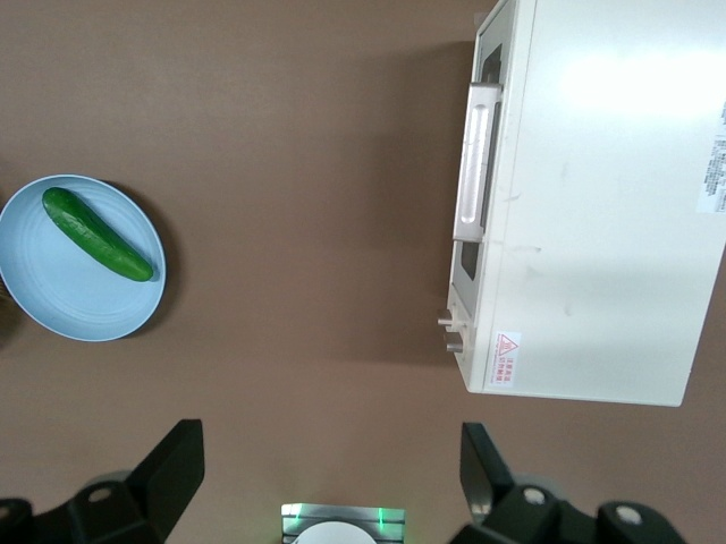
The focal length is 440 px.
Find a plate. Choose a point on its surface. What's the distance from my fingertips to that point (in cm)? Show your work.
Where the fingertips would meet: at (340, 422), depth ≈ 15.5 cm
Plate: at (79, 299), depth ≈ 60.8 cm
Forward = object depth - fingertip depth = 60.8 - 15.5 = 45.3 cm
Right of the fingertips ≈ -39.4 cm
Down from the fingertips ≈ -1.5 cm
Total distance = sqrt(forward^2 + right^2 + down^2) = sqrt(45.3^2 + (-39.4)^2 + (-1.5)^2) = 60.1 cm
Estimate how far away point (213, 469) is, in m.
0.678
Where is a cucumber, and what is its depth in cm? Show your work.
Location: (69, 212)
Edges: (45, 190), (142, 281)
Apparent size = sqrt((142 - 45)^2 + (281 - 190)^2) = 133 px
Physical size ≈ 15.9 cm
Depth = focal length * physical size / apparent size = 440 * 15.9 / 133 = 52.6 cm
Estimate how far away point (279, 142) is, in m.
0.554
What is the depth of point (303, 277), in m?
0.598
